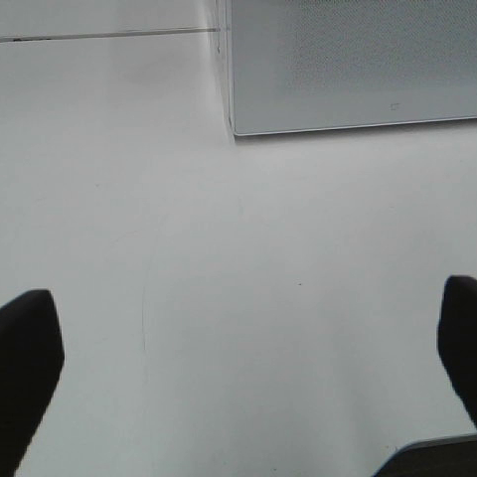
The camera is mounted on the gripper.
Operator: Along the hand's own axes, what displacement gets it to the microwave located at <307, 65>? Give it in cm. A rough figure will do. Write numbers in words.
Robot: Right by six centimetres, then up by four centimetres, then forward by forty-one centimetres
